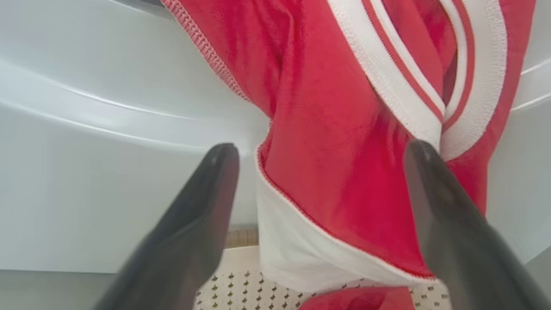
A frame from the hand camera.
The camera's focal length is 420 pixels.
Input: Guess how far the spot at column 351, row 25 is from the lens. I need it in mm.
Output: 172 mm
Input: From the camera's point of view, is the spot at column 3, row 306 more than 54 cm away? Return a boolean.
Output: False
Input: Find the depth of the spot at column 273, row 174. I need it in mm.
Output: 215 mm
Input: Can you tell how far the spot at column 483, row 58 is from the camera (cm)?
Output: 17.5 cm
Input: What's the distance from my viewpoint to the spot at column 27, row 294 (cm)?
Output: 42.9 cm
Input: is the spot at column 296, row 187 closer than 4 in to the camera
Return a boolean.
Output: False
